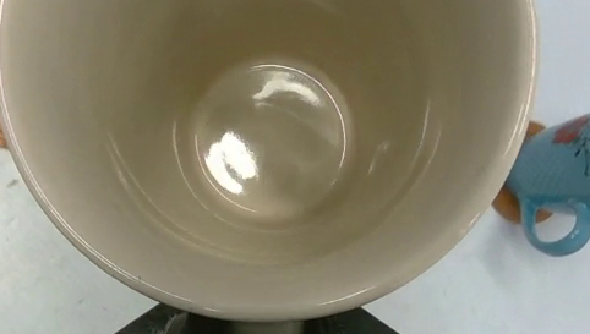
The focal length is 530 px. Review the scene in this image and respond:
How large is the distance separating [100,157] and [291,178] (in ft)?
0.222

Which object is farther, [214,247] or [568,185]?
[568,185]

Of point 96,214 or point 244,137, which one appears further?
point 244,137

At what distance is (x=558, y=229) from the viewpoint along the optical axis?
484 millimetres

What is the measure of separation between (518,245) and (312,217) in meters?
0.363

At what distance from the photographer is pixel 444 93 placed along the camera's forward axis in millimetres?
117

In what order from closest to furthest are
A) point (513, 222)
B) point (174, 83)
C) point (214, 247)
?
point (214, 247) < point (174, 83) < point (513, 222)

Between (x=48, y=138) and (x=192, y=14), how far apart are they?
0.059 meters

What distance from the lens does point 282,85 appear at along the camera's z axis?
6.54 inches

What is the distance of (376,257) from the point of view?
0.092 meters

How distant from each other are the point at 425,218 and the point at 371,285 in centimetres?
1.9

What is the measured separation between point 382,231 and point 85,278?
0.276 meters

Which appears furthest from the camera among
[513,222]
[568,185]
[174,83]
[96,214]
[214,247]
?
[513,222]

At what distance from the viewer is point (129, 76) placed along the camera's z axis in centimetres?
12.7

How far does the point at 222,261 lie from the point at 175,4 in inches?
2.56

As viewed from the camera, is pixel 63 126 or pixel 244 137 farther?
pixel 244 137

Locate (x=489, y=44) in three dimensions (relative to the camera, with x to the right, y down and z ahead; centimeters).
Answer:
(3.6, -2.2, 10.1)

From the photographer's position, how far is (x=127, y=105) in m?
0.127

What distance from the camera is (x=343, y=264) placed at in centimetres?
9.6

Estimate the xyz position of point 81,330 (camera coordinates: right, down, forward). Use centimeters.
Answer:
(-13.7, 10.5, 32.7)

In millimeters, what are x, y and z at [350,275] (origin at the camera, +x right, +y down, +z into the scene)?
(9, 18, 88)

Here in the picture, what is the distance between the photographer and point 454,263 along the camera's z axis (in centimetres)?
44.0

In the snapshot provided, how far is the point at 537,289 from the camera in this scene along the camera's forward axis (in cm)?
47.0
